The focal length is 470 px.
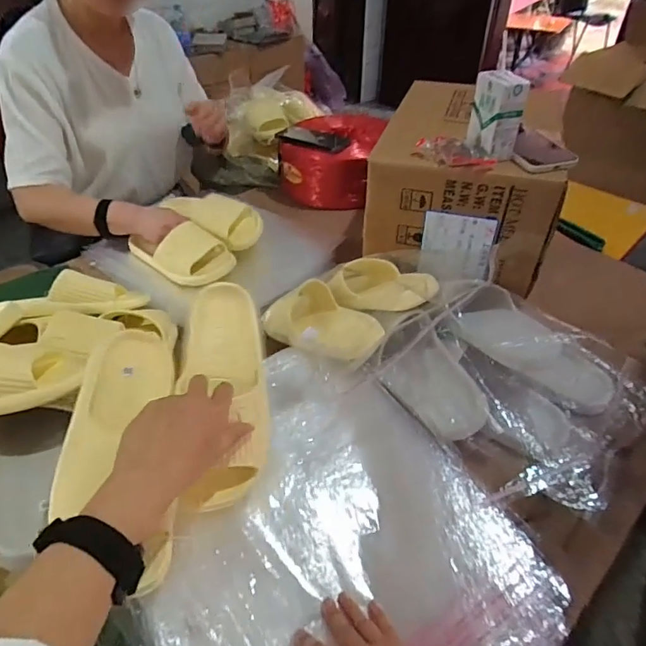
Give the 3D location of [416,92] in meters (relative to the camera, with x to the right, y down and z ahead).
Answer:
(0.176, -0.435, 0.896)

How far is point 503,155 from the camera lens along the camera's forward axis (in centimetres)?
65.8

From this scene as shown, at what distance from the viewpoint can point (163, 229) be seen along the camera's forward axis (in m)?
0.838

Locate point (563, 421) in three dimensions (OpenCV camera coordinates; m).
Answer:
(0.309, 0.127, 0.610)

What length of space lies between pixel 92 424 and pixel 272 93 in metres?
1.027

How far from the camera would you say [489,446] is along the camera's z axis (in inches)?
23.74

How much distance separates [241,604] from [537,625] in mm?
280

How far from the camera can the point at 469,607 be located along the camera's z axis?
44.3 centimetres

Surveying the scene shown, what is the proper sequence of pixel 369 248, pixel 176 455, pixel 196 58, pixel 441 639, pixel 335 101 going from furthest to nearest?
pixel 335 101
pixel 196 58
pixel 369 248
pixel 441 639
pixel 176 455

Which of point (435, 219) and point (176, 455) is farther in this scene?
point (435, 219)

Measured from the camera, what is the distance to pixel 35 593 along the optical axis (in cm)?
30.0

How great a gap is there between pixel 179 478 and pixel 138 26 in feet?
3.090

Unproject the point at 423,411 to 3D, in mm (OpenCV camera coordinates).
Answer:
(121, 106, 568)

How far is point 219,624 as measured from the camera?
40.9 centimetres

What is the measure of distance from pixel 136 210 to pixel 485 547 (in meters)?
0.750

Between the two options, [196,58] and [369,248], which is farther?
[196,58]

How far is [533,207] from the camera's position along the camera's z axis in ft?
2.156

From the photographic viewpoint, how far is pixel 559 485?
1.725 ft

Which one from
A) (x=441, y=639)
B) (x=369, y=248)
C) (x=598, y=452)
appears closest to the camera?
(x=441, y=639)

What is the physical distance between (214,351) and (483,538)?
0.337m

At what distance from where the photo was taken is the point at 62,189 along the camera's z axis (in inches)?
35.69

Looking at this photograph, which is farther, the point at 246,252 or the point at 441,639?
the point at 246,252

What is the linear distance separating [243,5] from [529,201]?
217.7 centimetres
